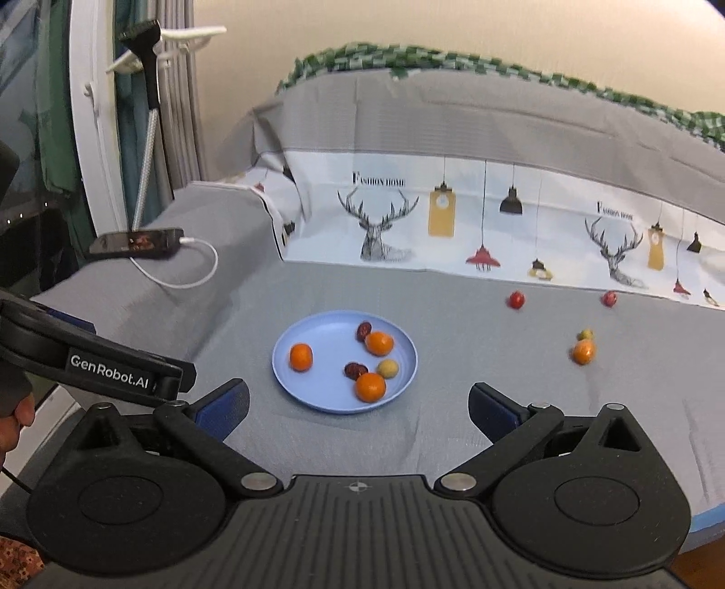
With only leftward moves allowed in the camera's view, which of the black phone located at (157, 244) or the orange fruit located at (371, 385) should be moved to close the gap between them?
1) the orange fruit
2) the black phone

1

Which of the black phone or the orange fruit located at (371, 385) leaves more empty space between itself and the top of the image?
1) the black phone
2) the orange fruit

2

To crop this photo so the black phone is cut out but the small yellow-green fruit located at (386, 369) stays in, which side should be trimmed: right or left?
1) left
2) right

1

